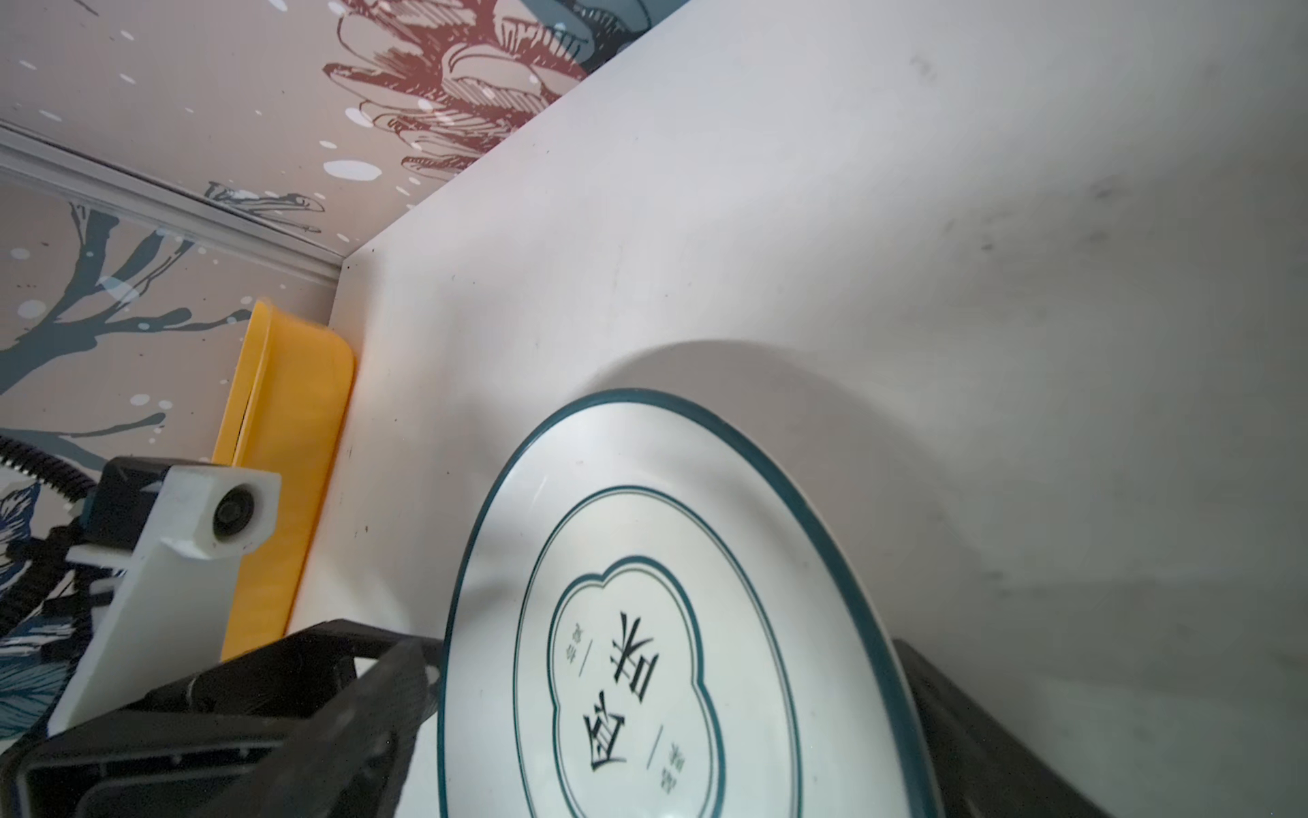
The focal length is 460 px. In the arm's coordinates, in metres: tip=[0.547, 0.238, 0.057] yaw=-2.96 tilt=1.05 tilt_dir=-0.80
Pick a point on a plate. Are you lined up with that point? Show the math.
Plate: pixel (674, 669)
Spot straight below the gripper: (730, 648)
Offset right in the picture ≈ -0.020 m
Offset up in the picture ≈ -0.006 m
Picture right, in the arm's axes = (cos(yaw), sin(yaw)) = (cos(-2.96), sin(-2.96)) = (-0.984, -0.181)
Picture up, in the arm's axes = (-sin(yaw), cos(yaw)) = (0.181, -0.984)
Move = offset right * picture right + offset up * picture up = -0.020 * (-0.984, -0.181) + (-0.006) * (0.181, -0.984) = (0.019, 0.010) m
New position = tip + move = (0.547, 0.238) + (0.019, 0.010) = (0.566, 0.248) m
Length of the move = sqrt(0.019^2 + 0.010^2) = 0.021 m
Lined up (within 0.02 m)? 0.021 >= 0.02, so no
